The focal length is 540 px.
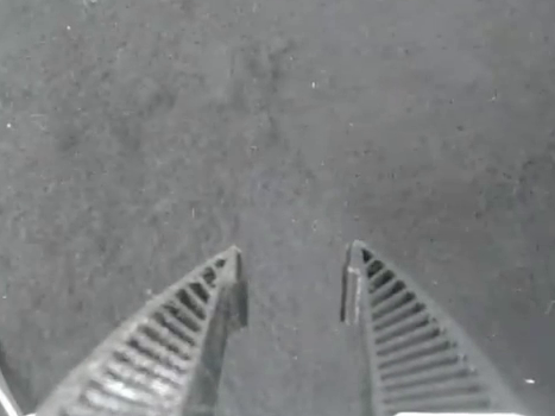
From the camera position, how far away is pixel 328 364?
16.9 centimetres

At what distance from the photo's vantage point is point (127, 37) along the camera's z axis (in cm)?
21.4

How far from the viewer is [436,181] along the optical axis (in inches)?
6.79

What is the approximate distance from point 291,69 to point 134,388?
13.4cm

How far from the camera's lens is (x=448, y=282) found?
165mm

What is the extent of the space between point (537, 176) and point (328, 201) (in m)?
0.065

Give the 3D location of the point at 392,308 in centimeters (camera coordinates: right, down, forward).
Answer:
(2.3, 2.0, 10.9)

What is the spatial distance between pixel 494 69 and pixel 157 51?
0.124 metres

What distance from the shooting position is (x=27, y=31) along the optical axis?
0.228 m

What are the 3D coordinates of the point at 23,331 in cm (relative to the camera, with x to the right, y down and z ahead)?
(-9.2, 4.4, 20.0)

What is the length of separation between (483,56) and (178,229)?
0.119 m

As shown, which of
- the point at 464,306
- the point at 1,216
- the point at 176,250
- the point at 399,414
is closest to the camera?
the point at 399,414

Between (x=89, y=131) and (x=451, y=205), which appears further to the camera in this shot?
(x=89, y=131)

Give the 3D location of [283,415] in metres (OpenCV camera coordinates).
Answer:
(0.002, 0.064, 0.169)

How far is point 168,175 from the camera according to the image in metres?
0.198

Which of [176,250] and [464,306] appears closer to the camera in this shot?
[464,306]

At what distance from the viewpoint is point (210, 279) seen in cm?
12.1

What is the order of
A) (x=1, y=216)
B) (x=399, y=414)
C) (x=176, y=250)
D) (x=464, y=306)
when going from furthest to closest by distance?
(x=1, y=216), (x=176, y=250), (x=464, y=306), (x=399, y=414)

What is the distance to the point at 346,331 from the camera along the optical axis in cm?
17.0

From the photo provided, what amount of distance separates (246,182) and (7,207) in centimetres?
9.6

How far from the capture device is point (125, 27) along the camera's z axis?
0.706 feet

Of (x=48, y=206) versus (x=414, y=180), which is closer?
(x=414, y=180)

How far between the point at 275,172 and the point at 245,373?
67 millimetres
